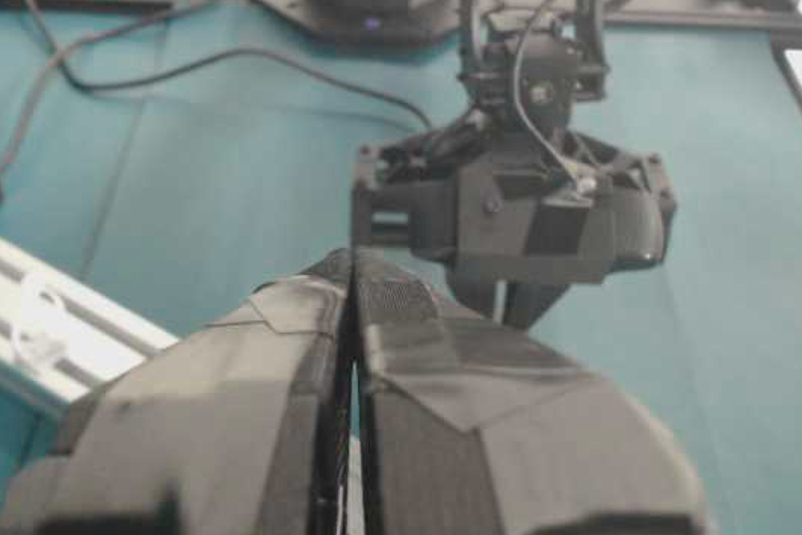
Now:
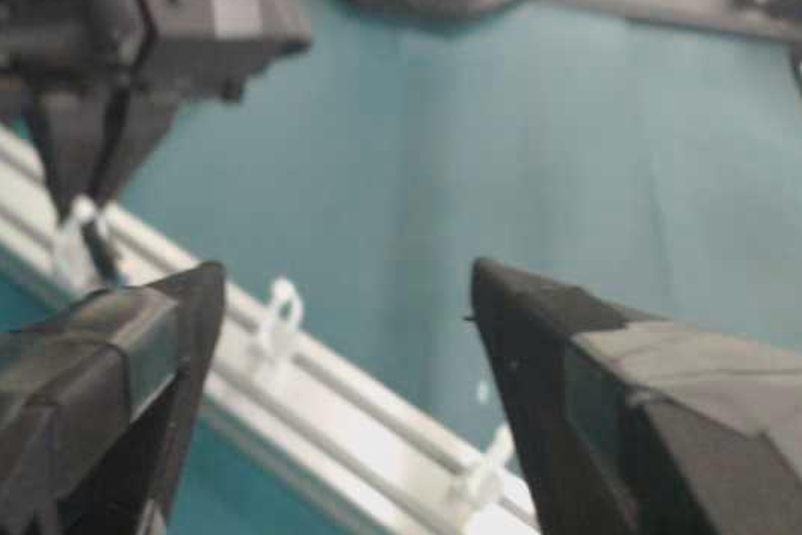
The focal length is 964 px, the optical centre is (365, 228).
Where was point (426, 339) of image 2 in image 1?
hidden
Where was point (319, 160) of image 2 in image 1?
[289, 208]
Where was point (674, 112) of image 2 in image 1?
[656, 116]
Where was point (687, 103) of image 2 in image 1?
[670, 105]
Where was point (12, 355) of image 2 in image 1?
on the gripper
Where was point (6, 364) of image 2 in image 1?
on the gripper
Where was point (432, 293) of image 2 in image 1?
hidden
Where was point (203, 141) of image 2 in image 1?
[166, 200]
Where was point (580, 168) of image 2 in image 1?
hidden
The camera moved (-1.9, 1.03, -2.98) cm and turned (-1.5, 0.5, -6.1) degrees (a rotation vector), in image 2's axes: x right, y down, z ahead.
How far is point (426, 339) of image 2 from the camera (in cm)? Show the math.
Same point in image 1: hidden, so can't triangulate
Estimated depth ≈ 52.2 cm
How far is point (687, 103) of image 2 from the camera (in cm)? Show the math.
Same point in image 1: (670, 105)
Lens distortion: small
Corrected for the turn = (670, 105) rotated by (1.5, -0.5, 6.1) degrees = (674, 112)
Shift in x = 674 − 687 = -13 px
Pixels from centre = 674 − 365 = 309 px
Depth = (focal length × move right − pixels from centre × move ahead) ÷ shift = (964 × (-1.9) − 309 × (-2.98)) ÷ (-13) = (-1831.6 − (-920.82)) ÷ (-13) = -910.78 ÷ (-13) = 70.1 cm
